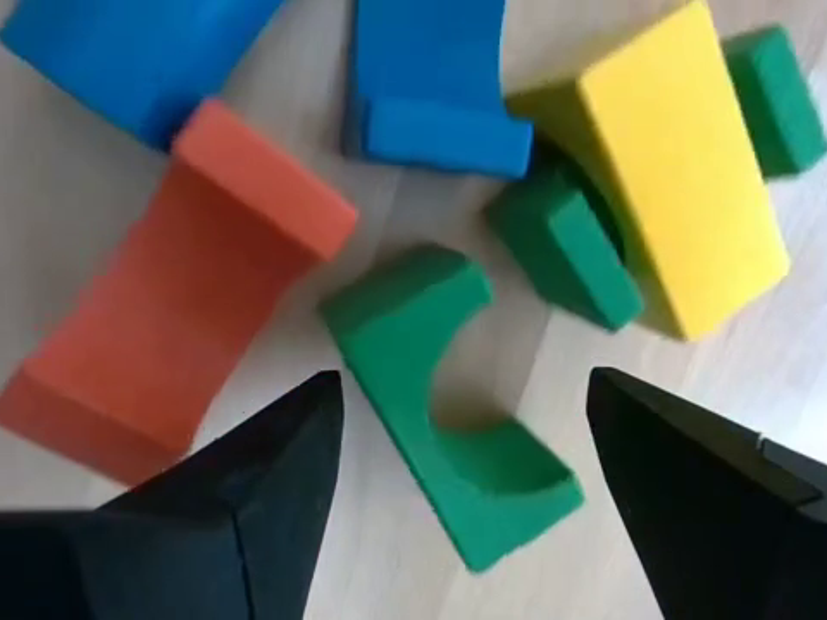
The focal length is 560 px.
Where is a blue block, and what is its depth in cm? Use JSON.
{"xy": [428, 119], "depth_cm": 9.0}
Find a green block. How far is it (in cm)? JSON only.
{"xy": [500, 488], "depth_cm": 11.7}
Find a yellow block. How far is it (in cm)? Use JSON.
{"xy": [641, 114], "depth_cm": 10.0}
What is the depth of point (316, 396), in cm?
9.2
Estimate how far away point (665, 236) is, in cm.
10.7
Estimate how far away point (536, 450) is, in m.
0.131
